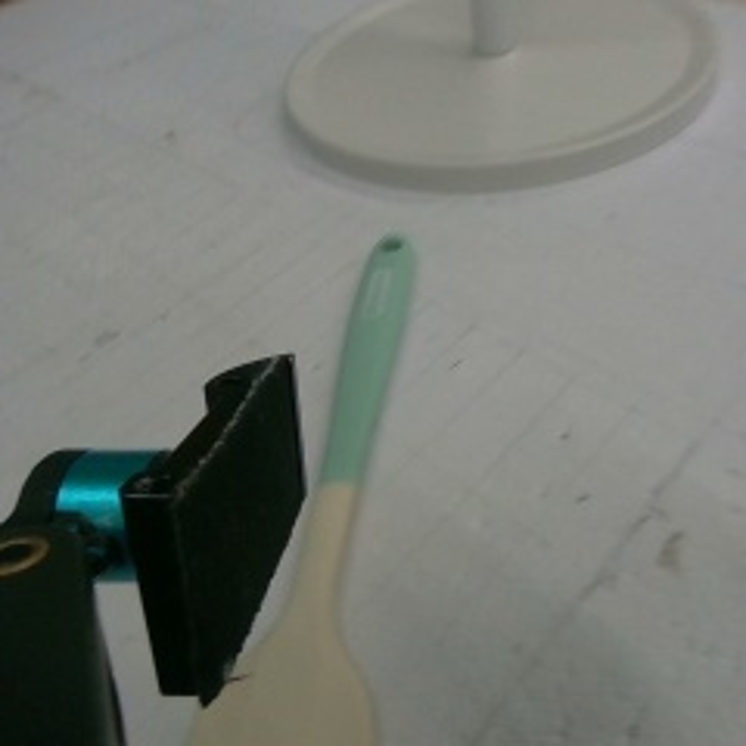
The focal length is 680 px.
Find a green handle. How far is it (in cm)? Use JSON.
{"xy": [380, 312], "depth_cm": 22.2}
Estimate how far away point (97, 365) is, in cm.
22.5
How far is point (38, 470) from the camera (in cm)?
7.8
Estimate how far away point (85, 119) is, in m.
0.36
